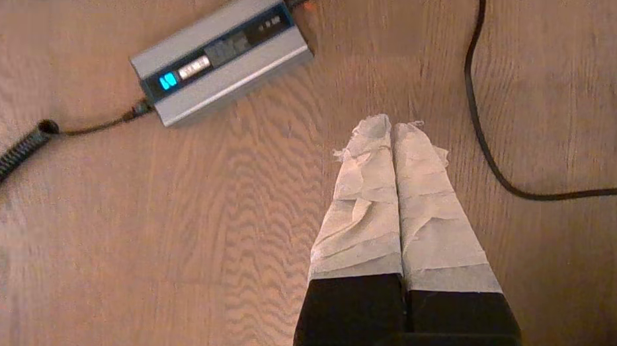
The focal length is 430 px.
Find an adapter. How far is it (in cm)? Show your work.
Position in the image: (241, 45)
Edges: (146, 94), (292, 19)
Apparent span = sqrt((292 - 146)^2 + (94 - 19)^2) = 164 px
True span ≈ 22.4 cm
Distance = focal length * true span / apparent span = 430 * 22.4 / 164 = 58.7 cm
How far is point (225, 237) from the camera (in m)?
0.643
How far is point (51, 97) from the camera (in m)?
0.655
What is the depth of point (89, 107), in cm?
65.1
